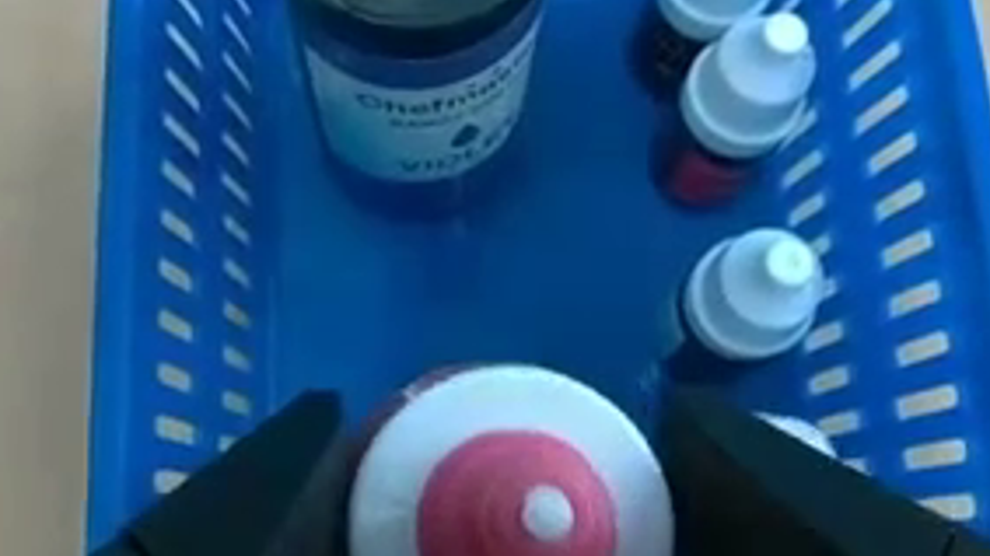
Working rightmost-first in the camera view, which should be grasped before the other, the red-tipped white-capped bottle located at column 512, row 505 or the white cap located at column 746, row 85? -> The white cap
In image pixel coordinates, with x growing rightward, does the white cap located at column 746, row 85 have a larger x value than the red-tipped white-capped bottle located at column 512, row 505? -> Yes
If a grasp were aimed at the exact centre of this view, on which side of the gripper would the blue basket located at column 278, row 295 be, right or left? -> Left
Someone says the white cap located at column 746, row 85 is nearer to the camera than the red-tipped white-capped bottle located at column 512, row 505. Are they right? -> No
